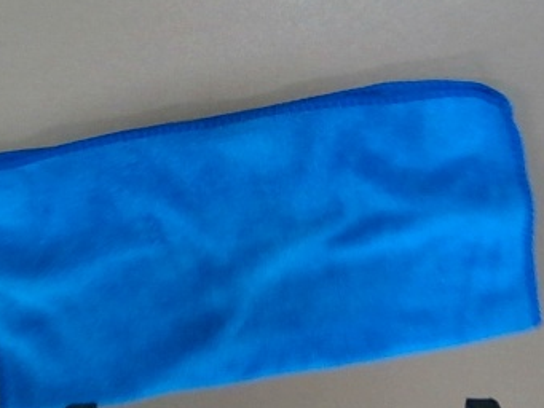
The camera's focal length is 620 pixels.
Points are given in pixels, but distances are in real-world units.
The vector from the spot at (x=509, y=40) to the spot at (x=496, y=298) has a length of 0.135 m.
In this photo, of the spot at (x=401, y=397) and the spot at (x=509, y=40), the one closer to the camera is the spot at (x=509, y=40).
The camera depth at the spot at (x=214, y=83) is 0.310 m.
The image puts the spot at (x=323, y=375) at a depth of 0.347 m.
From the viewpoint of this photo, the spot at (x=259, y=113) is 0.304 m away.
Relative to the camera, the spot at (x=496, y=298) sits at a depth of 0.324 m.
Going straight from the spot at (x=401, y=397) to the spot at (x=214, y=83) covers 0.202 m.
